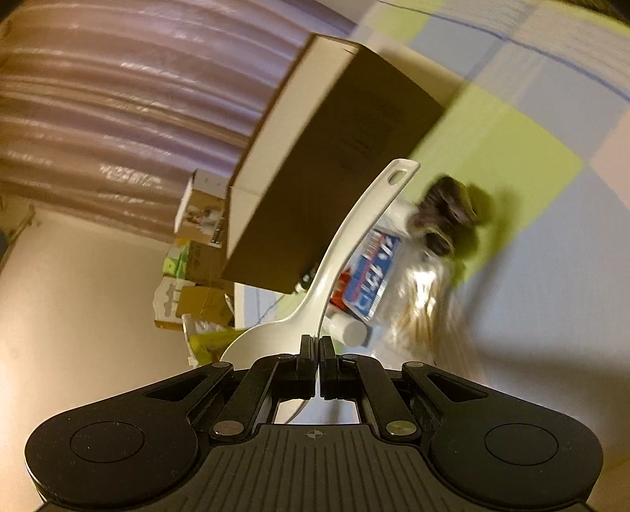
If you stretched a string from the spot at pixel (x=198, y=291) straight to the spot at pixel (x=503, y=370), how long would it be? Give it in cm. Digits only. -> 129.5
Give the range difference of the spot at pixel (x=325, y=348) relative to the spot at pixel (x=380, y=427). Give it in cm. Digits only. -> 5.9
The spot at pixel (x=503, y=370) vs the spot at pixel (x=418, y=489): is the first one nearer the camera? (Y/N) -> N
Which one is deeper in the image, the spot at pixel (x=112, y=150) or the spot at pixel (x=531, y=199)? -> spot at pixel (x=112, y=150)
